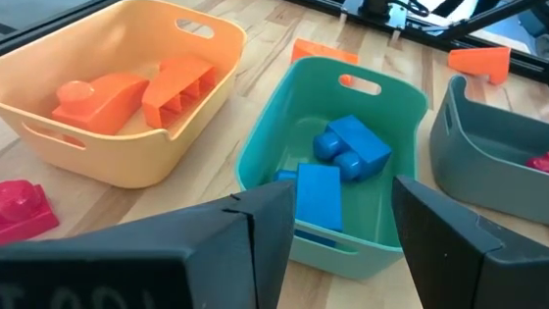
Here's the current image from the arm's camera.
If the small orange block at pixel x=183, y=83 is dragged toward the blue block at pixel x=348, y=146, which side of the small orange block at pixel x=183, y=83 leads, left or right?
Right
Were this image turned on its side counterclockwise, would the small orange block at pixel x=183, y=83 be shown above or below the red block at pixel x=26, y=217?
Above
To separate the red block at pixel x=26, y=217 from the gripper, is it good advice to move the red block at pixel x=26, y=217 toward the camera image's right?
No
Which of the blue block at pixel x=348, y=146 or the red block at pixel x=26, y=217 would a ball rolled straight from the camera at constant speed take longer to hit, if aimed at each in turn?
The blue block
